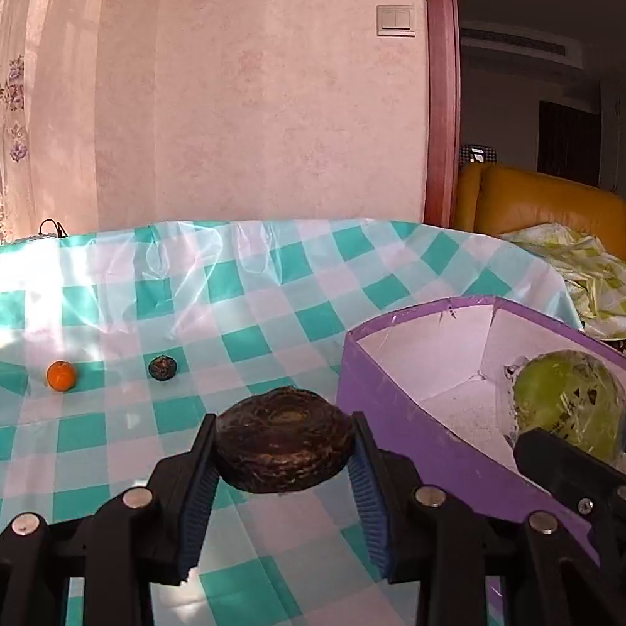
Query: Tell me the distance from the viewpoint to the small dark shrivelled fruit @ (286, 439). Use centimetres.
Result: 10.2 cm
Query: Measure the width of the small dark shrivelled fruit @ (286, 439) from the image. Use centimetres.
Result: 3.8 cm
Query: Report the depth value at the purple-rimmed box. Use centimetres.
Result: 41.1 cm
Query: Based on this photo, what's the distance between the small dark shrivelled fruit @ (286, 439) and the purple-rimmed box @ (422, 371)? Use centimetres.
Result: 34.5 cm
